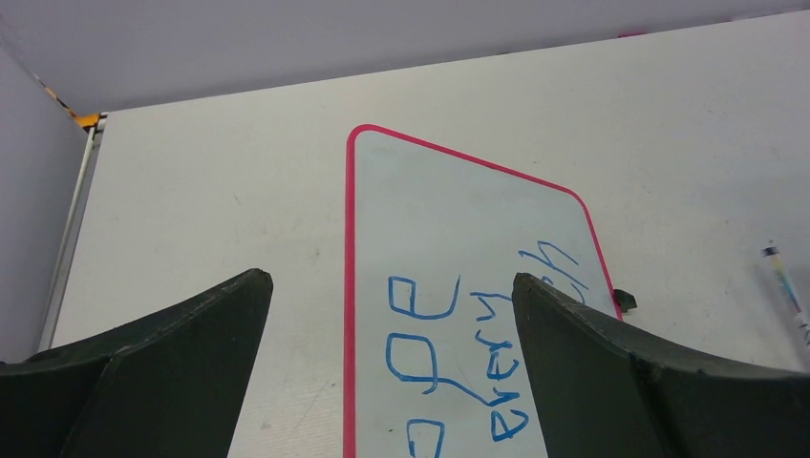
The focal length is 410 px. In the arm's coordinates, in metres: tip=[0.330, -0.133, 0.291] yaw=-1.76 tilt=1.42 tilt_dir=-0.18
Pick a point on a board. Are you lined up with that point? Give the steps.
Board: at (459, 223)
Where the gripper would land if it went straight down: (399, 365)
Error right in the picture ≈ 0.047 m
Error up in the picture ≈ 0.122 m
Picture right, in the arm's axes = (cos(yaw), sin(yaw)) = (cos(-1.76), sin(-1.76)) = (-0.188, -0.982)
Picture up, in the arm's axes = (-sin(yaw), cos(yaw)) = (0.982, -0.188)
Move = error right · picture right + error up · picture up = 0.047 · (-0.188, -0.982) + 0.122 · (0.982, -0.188) = (0.111, -0.069) m
Target = tip + move = (0.330, -0.133) + (0.111, -0.069) = (0.441, -0.202) m
Distance to move = √(0.111² + (-0.069)²) = 0.131 m
Lined up (within 0.02 m)? 0.131 ≥ 0.02, so no
